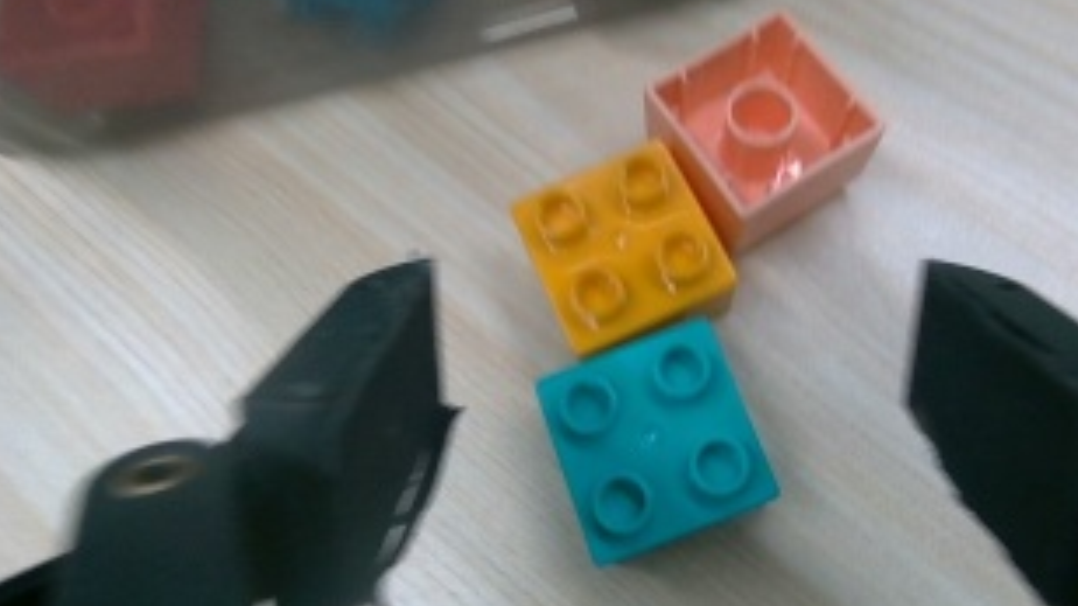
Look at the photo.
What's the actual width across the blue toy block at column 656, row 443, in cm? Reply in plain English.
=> Just about 3.1 cm.
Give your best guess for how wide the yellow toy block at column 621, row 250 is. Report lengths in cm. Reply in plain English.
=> About 3.1 cm.
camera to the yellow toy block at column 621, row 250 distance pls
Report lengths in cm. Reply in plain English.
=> 13.6 cm.
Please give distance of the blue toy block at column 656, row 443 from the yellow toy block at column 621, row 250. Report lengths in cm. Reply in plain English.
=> About 3.4 cm, straight-line.
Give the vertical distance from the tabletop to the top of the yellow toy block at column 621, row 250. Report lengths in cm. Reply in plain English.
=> Its top is 2.3 cm up.
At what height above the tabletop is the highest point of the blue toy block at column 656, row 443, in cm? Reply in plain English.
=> It reaches 2.3 cm.
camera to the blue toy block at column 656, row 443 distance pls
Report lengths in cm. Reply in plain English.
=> Close to 12.4 cm.
